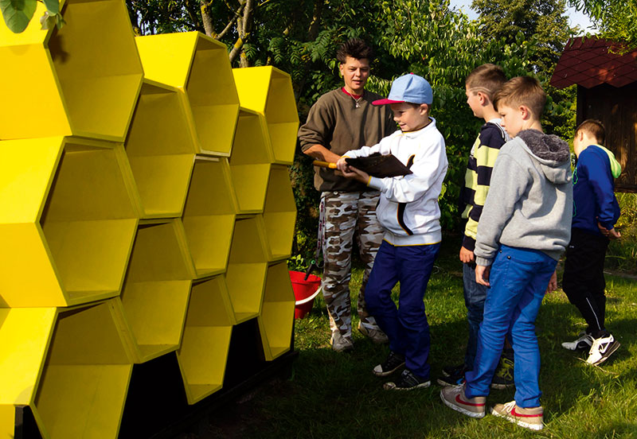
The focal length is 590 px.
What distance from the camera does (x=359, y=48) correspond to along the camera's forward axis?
4.50m

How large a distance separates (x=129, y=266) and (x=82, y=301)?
2.35ft

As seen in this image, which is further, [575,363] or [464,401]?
[575,363]

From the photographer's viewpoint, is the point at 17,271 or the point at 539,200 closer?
the point at 17,271

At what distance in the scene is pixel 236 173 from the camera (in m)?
3.64

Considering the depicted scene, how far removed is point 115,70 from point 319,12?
5.92 meters

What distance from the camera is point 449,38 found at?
7.45m

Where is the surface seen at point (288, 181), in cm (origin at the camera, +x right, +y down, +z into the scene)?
(-20, -26, 406)

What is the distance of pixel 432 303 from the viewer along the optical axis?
19.9 feet

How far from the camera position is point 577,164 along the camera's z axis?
193 inches

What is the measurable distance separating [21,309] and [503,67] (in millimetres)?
6285

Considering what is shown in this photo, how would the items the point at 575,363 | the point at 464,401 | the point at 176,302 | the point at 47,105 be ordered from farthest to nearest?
the point at 575,363 > the point at 464,401 > the point at 176,302 > the point at 47,105

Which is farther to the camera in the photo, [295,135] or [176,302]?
[295,135]

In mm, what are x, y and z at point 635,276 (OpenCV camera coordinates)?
(4502, 808, 8438)

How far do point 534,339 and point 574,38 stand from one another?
1244cm

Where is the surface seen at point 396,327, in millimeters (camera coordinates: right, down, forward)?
(518, 713, 3928)

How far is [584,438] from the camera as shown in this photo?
3.13m

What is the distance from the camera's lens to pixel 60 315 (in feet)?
7.86

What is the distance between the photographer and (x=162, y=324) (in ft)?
9.35

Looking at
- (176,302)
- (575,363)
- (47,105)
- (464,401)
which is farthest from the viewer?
(575,363)

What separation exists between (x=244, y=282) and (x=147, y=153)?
1075 mm

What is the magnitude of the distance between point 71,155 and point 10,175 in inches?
13.1

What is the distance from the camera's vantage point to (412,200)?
11.6ft
